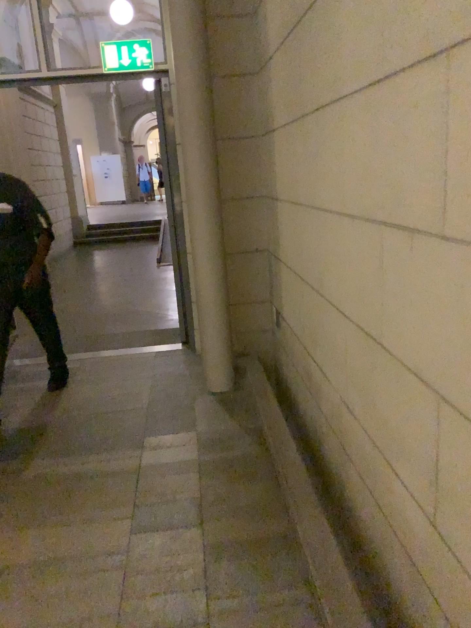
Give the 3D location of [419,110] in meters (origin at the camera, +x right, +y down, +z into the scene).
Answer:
(0.45, -0.47, 1.25)

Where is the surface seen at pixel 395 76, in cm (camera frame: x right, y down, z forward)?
(43, -61, 138)

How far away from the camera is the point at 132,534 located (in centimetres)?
215

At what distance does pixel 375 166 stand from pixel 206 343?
201 cm

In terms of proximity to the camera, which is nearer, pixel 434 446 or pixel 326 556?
pixel 434 446

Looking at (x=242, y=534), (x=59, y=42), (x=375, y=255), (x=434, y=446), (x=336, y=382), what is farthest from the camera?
(x=59, y=42)

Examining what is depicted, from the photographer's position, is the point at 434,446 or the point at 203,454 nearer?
the point at 434,446

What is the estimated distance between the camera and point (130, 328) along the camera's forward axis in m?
4.82

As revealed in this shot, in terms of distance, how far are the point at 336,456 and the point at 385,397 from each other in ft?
2.79

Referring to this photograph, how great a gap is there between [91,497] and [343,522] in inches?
45.8

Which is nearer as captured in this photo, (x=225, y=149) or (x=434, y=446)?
(x=434, y=446)

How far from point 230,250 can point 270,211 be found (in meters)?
0.51

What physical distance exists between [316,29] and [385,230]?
0.97 metres

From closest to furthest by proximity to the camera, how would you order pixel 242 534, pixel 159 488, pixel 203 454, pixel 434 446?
pixel 434 446
pixel 242 534
pixel 159 488
pixel 203 454

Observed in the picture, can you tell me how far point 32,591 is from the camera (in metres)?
1.90

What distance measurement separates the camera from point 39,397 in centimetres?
360

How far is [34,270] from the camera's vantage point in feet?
11.0

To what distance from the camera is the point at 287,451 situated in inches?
103

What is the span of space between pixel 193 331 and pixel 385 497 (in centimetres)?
197

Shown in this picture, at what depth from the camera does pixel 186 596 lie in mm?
1824

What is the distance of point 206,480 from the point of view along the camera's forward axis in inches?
98.3

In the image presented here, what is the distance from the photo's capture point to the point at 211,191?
124 inches

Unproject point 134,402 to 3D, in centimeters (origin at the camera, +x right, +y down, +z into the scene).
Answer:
(-65, 63, 342)
